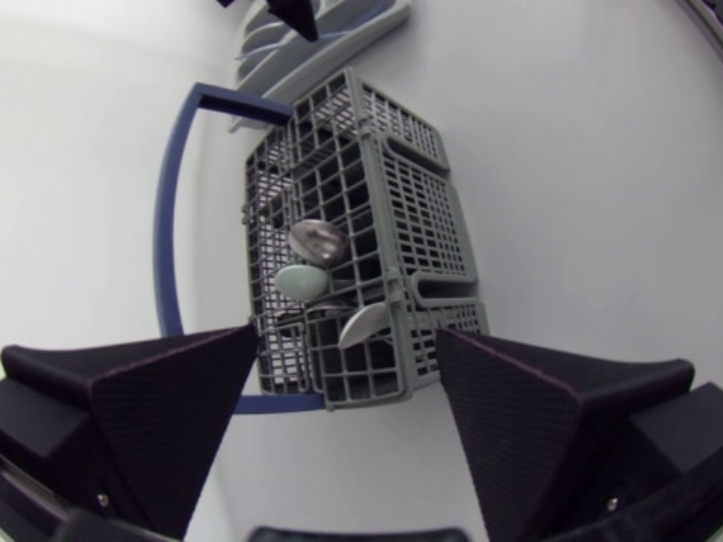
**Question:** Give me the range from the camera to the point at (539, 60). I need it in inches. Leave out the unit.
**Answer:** 9

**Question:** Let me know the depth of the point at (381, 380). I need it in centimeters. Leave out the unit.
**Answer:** 18

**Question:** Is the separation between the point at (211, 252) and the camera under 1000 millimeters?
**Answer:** Yes

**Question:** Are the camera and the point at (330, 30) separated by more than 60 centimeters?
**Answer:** No

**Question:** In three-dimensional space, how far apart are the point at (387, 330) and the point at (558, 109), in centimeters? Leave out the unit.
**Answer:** 22

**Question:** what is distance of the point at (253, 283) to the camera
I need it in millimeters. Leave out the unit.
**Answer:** 272

